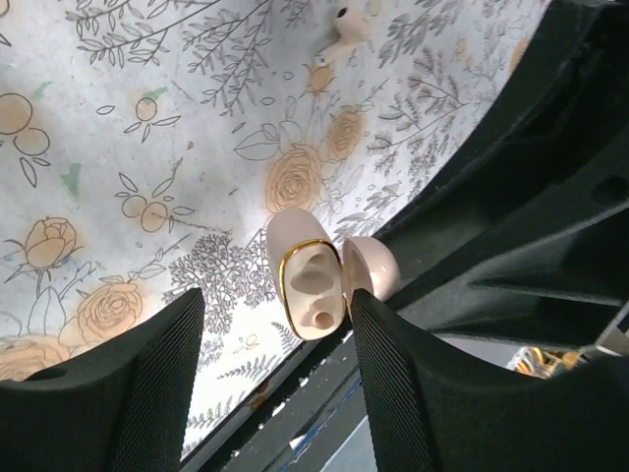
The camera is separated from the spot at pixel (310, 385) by 30.3cm.
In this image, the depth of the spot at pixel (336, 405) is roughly 33.9cm.
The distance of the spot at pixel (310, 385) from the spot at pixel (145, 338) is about 23.0cm.
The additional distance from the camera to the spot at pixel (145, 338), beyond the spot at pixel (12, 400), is 5.0cm.
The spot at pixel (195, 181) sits 17.4cm from the camera.
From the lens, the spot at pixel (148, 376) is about 8.4cm away.
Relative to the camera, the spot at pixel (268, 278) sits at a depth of 23.0cm.
